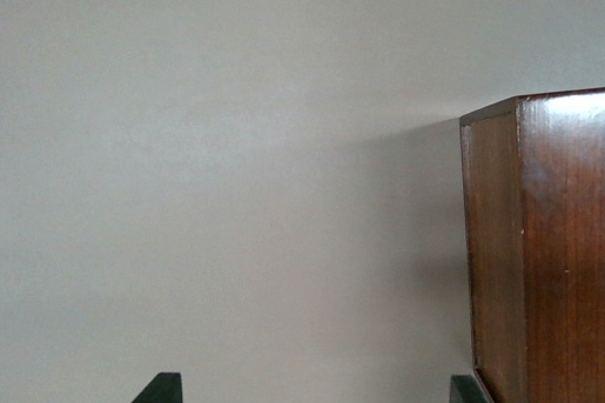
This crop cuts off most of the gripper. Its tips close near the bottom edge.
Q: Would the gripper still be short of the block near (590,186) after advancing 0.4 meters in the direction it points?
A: no
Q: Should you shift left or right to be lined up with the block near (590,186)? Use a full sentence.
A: Horizontally, the block near (590,186) is offset from the gripper to the right.
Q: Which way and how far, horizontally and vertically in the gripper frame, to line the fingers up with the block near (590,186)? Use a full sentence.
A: To line the gripper up with the block near (590,186) in its own frame, it should move 0.217 meters to the right and 0.077 meters up.
